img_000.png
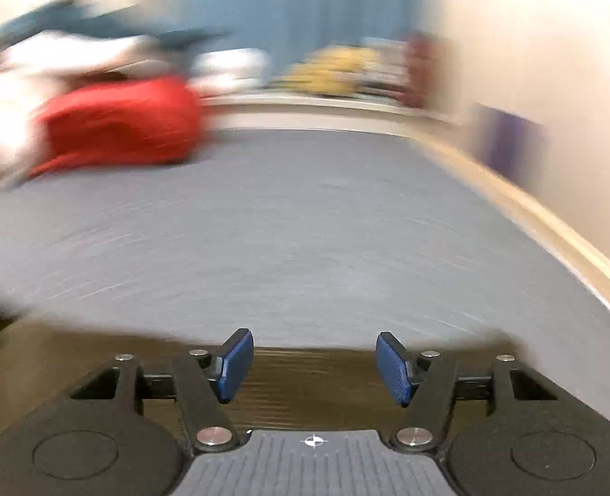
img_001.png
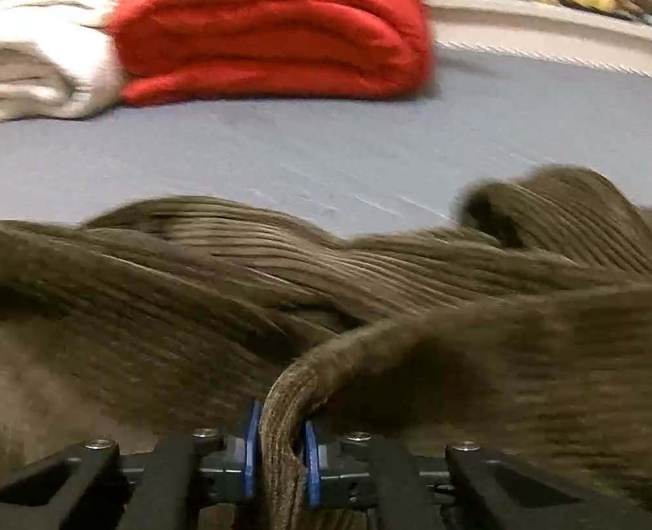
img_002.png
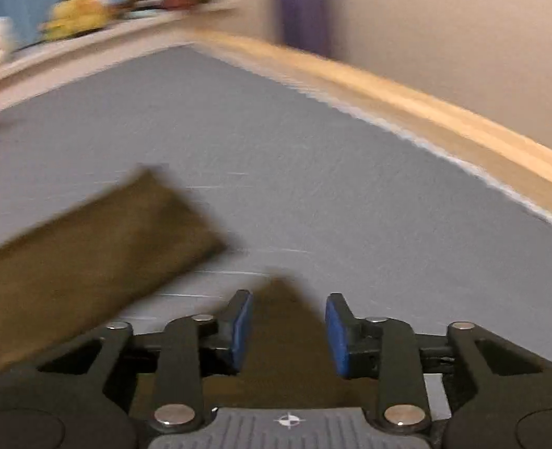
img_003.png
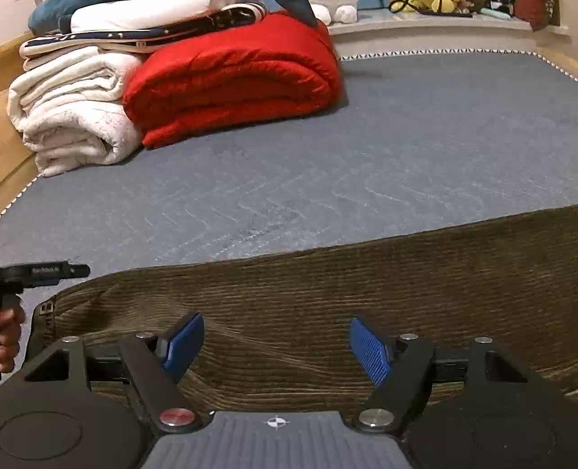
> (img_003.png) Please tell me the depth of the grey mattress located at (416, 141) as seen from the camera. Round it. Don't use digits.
Sixty centimetres.
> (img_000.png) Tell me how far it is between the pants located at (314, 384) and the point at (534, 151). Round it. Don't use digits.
One hundred twenty-six centimetres.
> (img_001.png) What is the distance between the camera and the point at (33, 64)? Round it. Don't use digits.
Eighty-six centimetres.
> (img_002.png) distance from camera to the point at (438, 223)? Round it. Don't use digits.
Forty centimetres.
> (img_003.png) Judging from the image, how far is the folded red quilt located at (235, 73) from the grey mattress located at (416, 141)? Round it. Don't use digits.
Forty-four centimetres.
